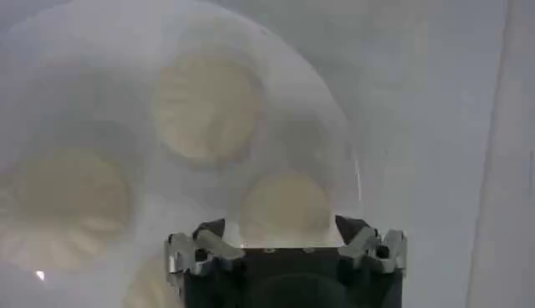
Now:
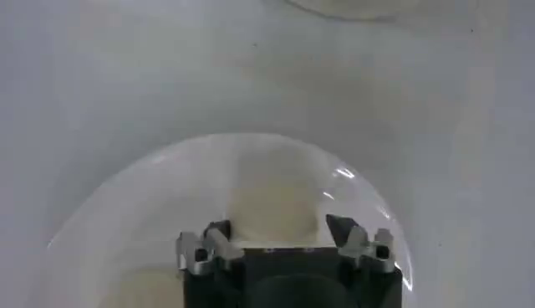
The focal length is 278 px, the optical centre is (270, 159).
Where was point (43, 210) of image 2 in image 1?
out of view
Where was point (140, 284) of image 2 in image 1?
[58, 158]
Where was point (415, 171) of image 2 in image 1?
[359, 70]
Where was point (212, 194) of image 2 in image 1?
[142, 63]
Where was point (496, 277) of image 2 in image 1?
[436, 181]
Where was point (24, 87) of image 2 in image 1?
out of view
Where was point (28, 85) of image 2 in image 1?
out of view
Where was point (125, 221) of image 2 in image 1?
[37, 82]
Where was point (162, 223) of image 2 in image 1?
[84, 92]
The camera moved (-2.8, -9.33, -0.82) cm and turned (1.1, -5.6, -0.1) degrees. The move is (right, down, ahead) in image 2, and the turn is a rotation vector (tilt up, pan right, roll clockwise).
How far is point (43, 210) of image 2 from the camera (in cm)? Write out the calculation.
In image 1: out of view, so can't triangulate
Depth by eye ≈ 20.4 cm
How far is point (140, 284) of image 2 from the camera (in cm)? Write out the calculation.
In image 1: (58, 158)
Lens distortion: small
With the camera's turn undone = (58, 158) rotated by (-1.1, 5.6, 0.1) degrees = (98, 163)
Disparity in y = 163 - 284 = -121 px
Pixels from centre = 163 - 159 = 4 px
Depth = (focal length * move down - pixels from centre * move ahead) / disparity = (278 * (-9.33) - 4 * (-0.82)) / (-121) = (-2593.74 - (-3.28)) / (-121) = -2590.46 / (-121) = 21.4 cm
